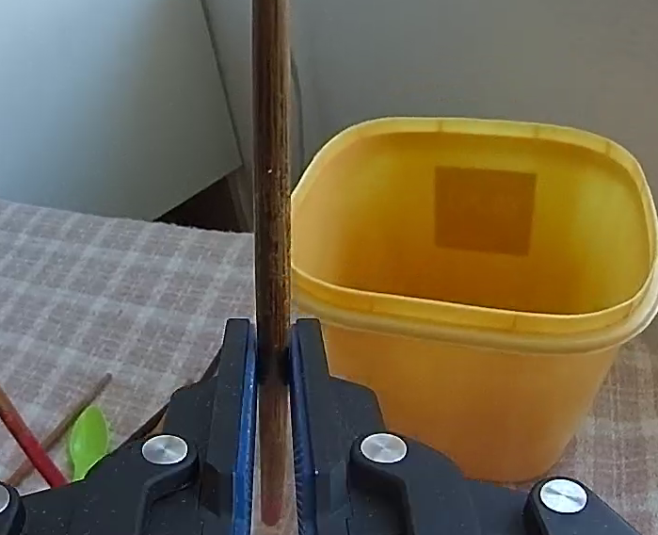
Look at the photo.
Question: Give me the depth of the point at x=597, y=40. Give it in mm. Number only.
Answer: 303

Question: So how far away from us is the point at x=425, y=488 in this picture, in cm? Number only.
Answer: 7.6

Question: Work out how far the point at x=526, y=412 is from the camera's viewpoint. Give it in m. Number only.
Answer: 0.205

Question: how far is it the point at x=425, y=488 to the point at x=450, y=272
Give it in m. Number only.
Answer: 0.232

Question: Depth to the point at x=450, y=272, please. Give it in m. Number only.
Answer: 0.301

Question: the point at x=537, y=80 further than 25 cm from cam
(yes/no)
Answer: yes

